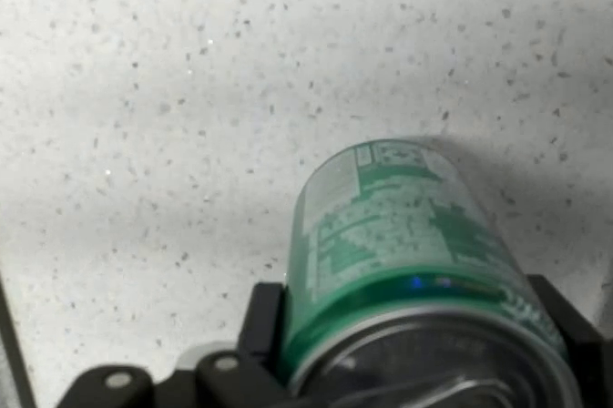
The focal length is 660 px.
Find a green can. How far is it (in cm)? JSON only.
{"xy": [424, 345], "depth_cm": 12.5}
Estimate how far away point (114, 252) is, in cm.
24.8
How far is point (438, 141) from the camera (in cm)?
21.8
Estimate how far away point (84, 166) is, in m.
0.233
